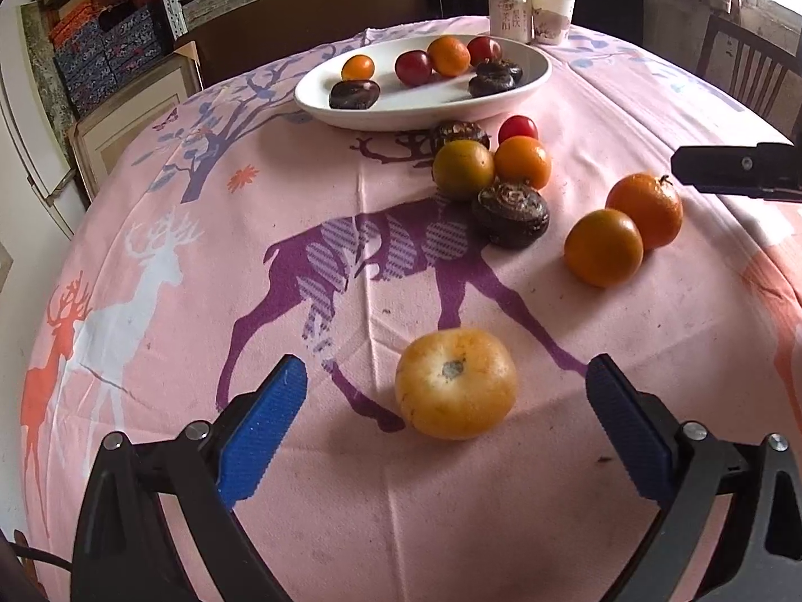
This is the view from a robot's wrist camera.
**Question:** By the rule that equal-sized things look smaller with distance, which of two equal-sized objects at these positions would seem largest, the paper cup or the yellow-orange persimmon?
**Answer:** the yellow-orange persimmon

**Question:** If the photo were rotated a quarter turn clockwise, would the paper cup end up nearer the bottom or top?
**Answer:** bottom

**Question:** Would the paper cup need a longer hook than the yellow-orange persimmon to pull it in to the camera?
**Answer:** yes

